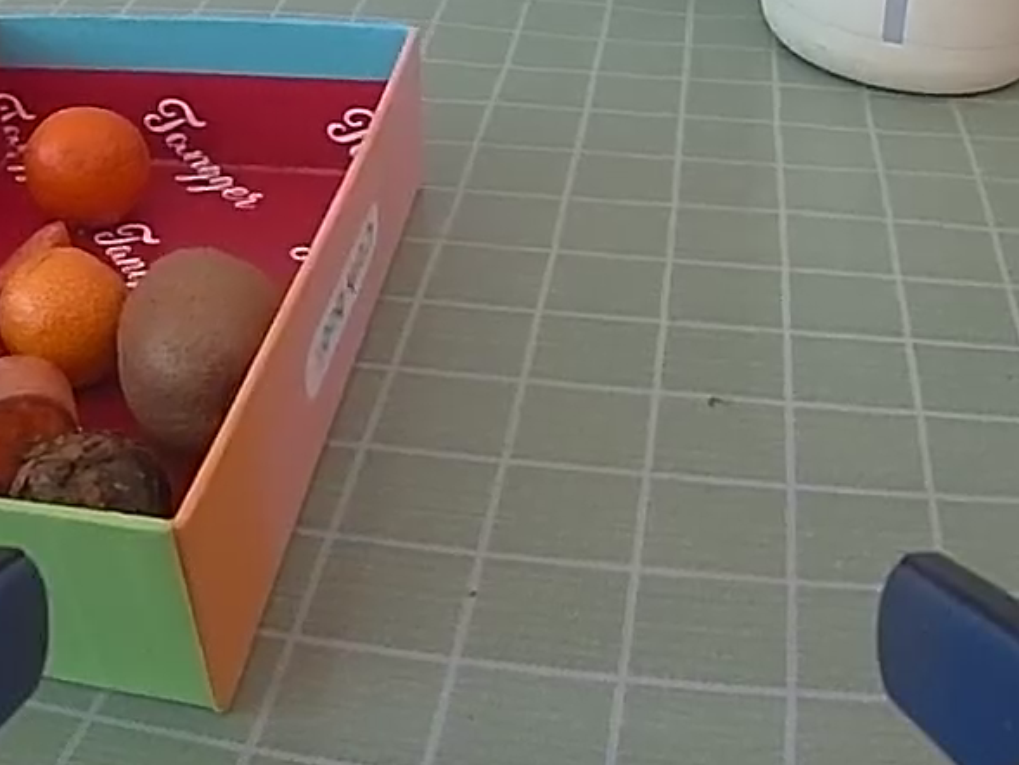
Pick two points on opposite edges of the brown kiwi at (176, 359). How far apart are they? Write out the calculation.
Actual size ≈ 5.0 cm
Edges: (142, 430), (228, 254)
Apparent size = √((228 - 142)² + (430 - 254)²) = 196 px
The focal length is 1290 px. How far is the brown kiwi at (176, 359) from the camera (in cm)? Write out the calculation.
Distance from the camera = focal length · actual size / apparent size = 1290 · 5.0 / 196 = 32.9 cm
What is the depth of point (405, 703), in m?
0.262
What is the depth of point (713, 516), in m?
0.308
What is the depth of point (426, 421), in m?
0.343
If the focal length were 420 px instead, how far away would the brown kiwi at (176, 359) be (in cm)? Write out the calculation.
Distance from the camera = focal length · actual size / apparent size = 420 · 5.0 / 196 = 10.7 cm
